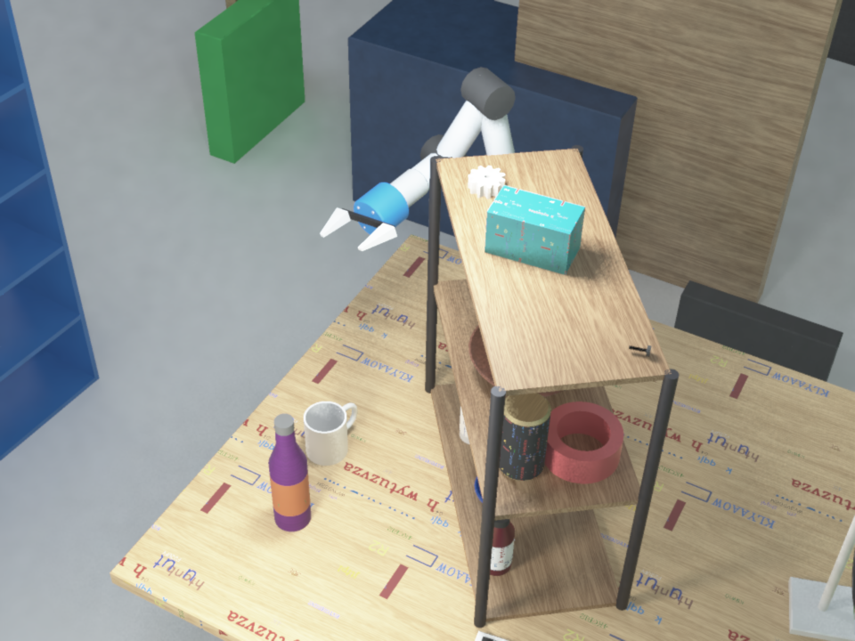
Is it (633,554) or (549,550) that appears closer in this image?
(633,554)

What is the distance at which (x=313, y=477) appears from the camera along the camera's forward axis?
6.718 ft

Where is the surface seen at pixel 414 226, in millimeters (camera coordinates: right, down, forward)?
(-41, -301, 3914)

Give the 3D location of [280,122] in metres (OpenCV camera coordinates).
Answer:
(-0.520, -0.700, 4.317)

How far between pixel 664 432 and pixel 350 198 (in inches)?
100.39

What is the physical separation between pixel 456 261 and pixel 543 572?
30.29 inches

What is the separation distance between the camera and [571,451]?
66.76 inches

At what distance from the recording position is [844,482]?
2058 mm

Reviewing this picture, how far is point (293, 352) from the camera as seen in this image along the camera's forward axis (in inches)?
137.20

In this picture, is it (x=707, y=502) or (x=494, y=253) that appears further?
(x=707, y=502)

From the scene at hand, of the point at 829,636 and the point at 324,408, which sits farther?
the point at 324,408

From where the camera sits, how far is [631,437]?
2125 mm

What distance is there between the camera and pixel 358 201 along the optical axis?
77.93 inches

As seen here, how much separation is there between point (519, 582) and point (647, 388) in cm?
50.0

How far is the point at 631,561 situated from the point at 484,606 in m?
0.227

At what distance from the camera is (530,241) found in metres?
1.651

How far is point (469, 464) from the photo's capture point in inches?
81.18
